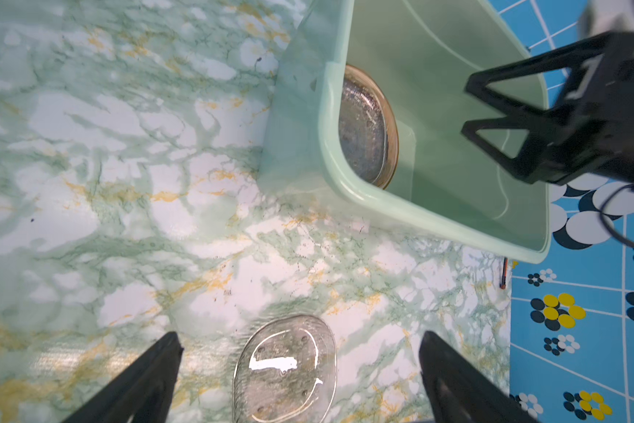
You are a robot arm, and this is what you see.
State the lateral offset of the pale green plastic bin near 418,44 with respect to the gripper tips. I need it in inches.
right: 6.4 in
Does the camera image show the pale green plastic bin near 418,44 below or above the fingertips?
above
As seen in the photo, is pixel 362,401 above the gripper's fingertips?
no
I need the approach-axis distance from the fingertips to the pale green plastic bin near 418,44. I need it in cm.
roughly 31.4 cm
